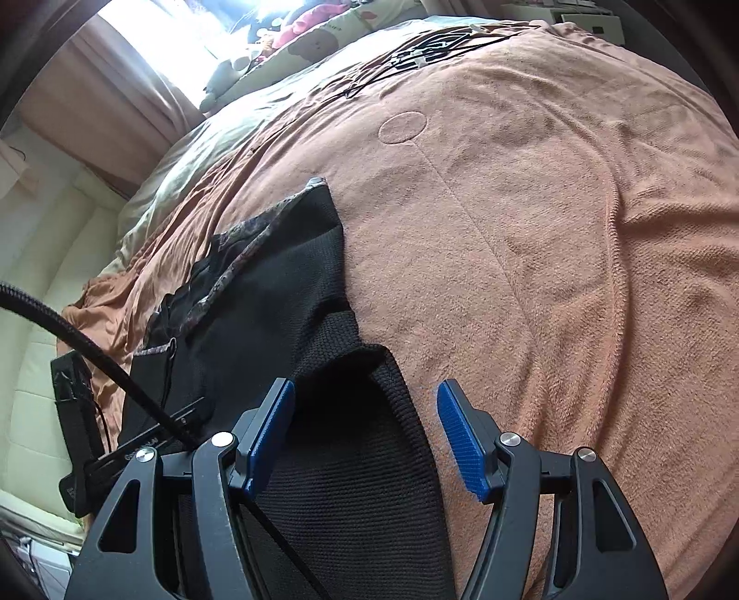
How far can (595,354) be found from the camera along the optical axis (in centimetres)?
10.2

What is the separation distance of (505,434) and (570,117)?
0.25 m

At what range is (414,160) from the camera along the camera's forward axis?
22.9 centimetres

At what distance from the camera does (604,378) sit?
0.09 meters

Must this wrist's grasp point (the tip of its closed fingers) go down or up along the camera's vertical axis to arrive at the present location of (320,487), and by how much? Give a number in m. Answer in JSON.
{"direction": "down", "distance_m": 0.070}

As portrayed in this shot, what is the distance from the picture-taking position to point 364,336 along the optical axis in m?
0.17

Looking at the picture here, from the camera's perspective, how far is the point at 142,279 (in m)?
0.52

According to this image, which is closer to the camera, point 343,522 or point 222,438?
point 222,438

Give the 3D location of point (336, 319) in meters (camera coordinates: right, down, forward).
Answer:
(-0.019, 0.003, 0.174)

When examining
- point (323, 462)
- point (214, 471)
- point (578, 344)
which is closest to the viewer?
point (214, 471)

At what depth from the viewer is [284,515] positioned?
0.15 m

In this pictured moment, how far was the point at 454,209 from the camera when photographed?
0.616 feet

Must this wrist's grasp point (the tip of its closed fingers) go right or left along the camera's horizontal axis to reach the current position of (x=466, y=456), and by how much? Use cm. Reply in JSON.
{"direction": "right", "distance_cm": 2.9}

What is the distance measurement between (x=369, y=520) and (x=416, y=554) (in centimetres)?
3.5

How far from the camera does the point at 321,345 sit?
0.17 m

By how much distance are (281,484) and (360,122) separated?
0.38 meters

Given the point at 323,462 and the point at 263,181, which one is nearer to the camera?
the point at 323,462

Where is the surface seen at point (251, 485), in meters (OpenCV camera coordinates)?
(-0.032, 0.046, 0.063)

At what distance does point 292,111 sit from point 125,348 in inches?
26.19

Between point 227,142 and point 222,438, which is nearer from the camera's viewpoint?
point 222,438

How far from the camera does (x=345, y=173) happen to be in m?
0.27

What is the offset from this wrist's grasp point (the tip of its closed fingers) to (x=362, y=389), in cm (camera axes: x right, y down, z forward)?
(-0.5, 0.6, 3.3)

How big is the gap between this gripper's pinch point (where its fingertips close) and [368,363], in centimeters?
2.7

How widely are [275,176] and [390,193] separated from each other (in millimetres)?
207

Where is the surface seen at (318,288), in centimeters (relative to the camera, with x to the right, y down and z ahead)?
(-3.6, -1.9, 20.6)

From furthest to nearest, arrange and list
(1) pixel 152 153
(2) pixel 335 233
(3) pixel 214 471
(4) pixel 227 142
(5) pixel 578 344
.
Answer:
(1) pixel 152 153 → (4) pixel 227 142 → (2) pixel 335 233 → (5) pixel 578 344 → (3) pixel 214 471

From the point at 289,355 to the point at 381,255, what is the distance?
0.10 meters
